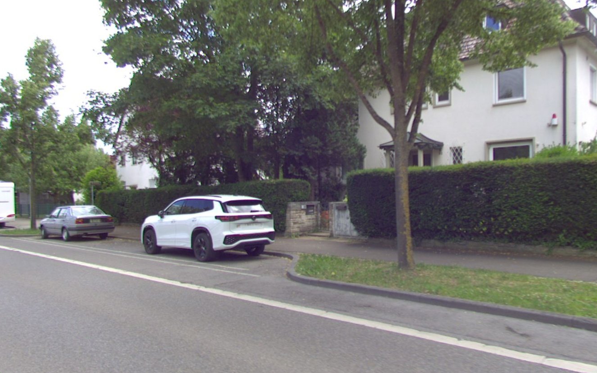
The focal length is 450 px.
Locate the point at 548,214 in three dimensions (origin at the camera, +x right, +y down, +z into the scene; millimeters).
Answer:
(5345, 584, 9300)

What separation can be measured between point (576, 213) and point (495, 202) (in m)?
1.90

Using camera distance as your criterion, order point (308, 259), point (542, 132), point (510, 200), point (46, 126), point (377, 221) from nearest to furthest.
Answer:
point (510, 200), point (308, 259), point (377, 221), point (542, 132), point (46, 126)

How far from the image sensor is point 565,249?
931 cm

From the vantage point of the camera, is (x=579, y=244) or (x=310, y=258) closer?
(x=579, y=244)

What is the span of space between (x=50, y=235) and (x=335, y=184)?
43.0 feet

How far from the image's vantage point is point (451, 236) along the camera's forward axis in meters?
11.2

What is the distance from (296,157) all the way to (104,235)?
337 inches

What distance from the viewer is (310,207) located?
53.6ft

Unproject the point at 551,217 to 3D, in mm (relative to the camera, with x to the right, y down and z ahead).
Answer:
(5387, 646, 9259)

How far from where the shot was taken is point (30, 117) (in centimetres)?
2083

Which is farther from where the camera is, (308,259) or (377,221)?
(377,221)

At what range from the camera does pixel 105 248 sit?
16198 mm

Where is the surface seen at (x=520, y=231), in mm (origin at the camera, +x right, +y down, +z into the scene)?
(5177, 1021, 10202)

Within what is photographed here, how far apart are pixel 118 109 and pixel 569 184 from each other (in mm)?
14683

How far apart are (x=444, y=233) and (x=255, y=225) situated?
188 inches

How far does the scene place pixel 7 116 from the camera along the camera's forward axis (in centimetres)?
2135

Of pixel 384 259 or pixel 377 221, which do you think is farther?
pixel 377 221

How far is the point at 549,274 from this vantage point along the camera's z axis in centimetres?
782

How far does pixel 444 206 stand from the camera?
1111 centimetres

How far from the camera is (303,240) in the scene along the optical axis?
1544 cm

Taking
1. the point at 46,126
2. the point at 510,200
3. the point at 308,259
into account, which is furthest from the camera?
the point at 46,126

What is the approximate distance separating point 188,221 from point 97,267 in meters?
2.35
